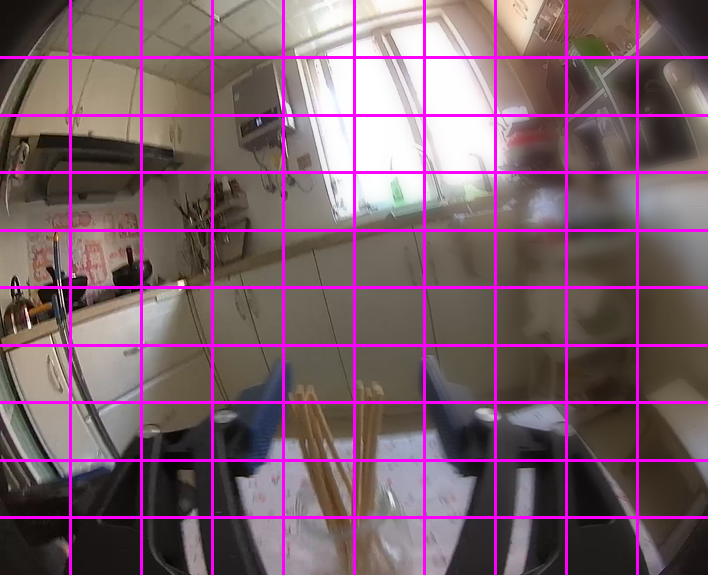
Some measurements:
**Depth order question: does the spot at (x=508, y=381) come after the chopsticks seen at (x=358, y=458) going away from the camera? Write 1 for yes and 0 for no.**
1

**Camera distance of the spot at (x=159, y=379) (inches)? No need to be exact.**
38

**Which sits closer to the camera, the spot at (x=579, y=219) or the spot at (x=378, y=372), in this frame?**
spot at (x=579, y=219)

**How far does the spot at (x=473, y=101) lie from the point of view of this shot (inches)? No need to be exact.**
48

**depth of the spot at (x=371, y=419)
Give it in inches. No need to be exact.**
7

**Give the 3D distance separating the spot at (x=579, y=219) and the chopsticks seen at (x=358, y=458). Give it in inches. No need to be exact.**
31

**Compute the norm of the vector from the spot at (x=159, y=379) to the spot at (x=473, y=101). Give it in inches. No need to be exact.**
89

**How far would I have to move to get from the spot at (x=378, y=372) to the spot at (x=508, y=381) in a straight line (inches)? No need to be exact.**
20

